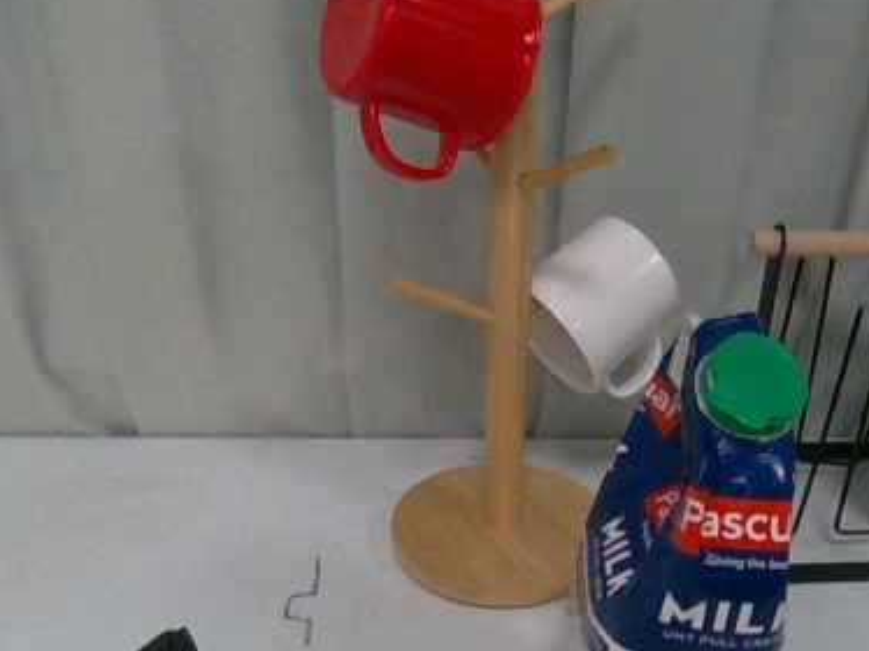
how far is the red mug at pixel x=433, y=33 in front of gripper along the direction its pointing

30.3 cm or so.

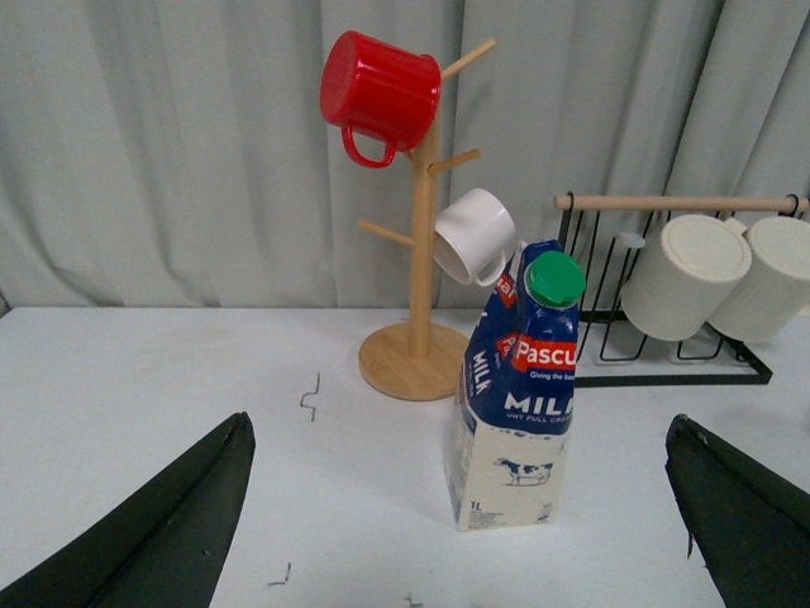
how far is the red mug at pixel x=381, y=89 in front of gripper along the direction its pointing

30.3 cm or so.

